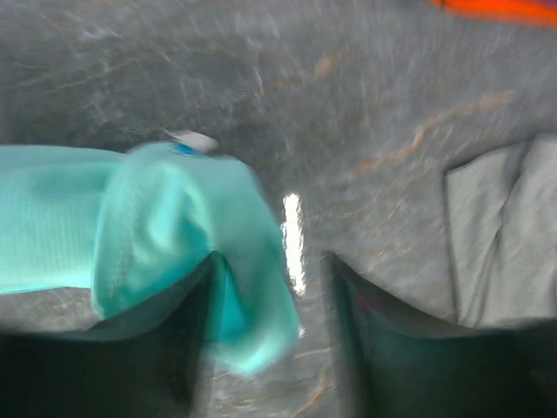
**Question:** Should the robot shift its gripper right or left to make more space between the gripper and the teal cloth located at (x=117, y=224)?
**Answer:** Right.

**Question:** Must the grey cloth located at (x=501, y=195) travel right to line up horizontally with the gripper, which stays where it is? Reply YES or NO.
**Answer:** NO.

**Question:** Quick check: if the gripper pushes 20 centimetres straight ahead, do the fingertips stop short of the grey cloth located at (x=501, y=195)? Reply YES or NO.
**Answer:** NO.

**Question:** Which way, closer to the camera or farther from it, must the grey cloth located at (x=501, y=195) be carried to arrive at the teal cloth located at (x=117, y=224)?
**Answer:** Closer.

